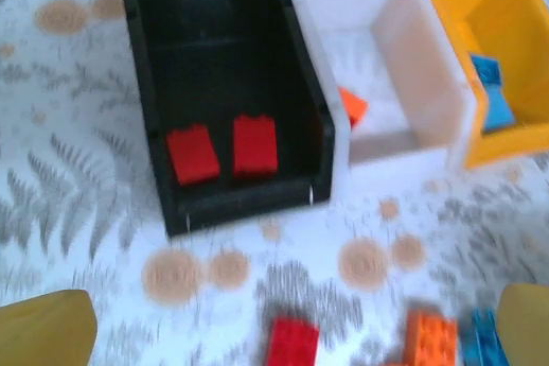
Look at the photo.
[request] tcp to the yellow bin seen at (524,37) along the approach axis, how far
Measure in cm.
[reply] The yellow bin seen at (524,37): 33.1 centimetres.
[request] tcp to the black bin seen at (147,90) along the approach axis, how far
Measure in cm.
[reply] The black bin seen at (147,90): 18.0 centimetres.
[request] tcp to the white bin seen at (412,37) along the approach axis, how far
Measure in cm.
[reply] The white bin seen at (412,37): 29.6 centimetres.
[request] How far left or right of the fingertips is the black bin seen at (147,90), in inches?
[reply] It's 3.6 inches to the left.
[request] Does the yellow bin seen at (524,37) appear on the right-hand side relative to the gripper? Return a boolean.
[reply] true
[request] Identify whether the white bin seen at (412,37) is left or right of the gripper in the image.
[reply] Right, as far as I can tell.
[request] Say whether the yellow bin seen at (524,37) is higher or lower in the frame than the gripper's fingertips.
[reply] The yellow bin seen at (524,37) is higher in the frame.
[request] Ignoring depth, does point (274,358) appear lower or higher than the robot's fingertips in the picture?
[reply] Point (274,358) is lower in the picture.
